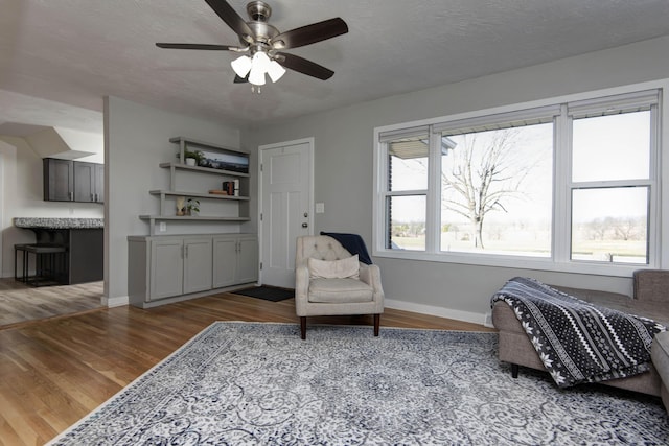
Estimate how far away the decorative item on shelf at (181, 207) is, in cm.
448.0
